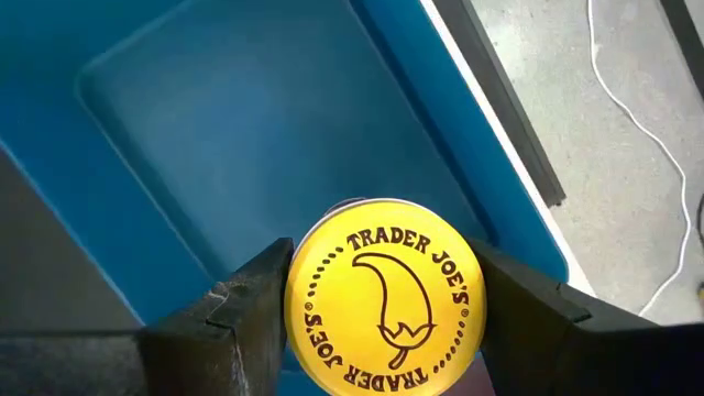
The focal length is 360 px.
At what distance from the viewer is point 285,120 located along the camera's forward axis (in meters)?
0.222

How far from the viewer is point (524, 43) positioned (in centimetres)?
106.5

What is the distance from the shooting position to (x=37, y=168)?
15.6cm

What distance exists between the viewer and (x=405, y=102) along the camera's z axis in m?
0.227

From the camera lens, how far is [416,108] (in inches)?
8.87

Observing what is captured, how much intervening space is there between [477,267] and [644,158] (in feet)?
4.624

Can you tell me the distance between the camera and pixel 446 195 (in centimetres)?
23.5

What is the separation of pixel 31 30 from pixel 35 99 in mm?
33

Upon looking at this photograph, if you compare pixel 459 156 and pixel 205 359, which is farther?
pixel 459 156

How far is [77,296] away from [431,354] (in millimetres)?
238

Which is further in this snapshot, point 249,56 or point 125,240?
point 249,56

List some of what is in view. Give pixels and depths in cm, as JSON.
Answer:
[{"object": "yellow lid", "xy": [383, 297], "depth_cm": 8.0}]

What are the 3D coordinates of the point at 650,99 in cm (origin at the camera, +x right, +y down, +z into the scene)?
(95.1, -30.9, 112.8)

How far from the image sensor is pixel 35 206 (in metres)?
0.215

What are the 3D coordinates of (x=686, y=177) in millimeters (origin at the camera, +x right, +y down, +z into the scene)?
(1107, -64, 1172)

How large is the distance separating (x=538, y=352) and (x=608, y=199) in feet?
4.414

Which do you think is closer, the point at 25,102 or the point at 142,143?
the point at 25,102

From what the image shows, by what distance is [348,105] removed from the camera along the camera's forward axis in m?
0.224
